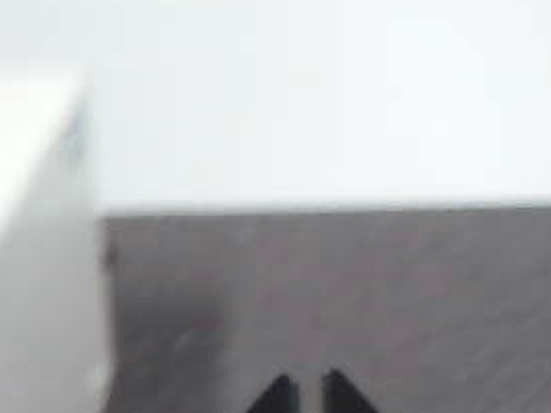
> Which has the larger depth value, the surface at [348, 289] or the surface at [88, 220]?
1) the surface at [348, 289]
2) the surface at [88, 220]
1
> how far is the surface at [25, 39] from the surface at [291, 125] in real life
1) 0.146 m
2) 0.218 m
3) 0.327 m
2
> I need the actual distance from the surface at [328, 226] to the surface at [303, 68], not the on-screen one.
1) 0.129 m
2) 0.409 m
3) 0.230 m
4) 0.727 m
1
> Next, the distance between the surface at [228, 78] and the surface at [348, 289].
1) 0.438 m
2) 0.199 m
2
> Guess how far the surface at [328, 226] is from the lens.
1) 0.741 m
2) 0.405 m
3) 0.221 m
1
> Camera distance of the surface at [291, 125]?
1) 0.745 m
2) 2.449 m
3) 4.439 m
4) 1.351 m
1
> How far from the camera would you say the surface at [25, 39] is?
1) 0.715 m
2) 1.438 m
1
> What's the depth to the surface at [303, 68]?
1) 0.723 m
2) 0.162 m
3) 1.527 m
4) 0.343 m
1
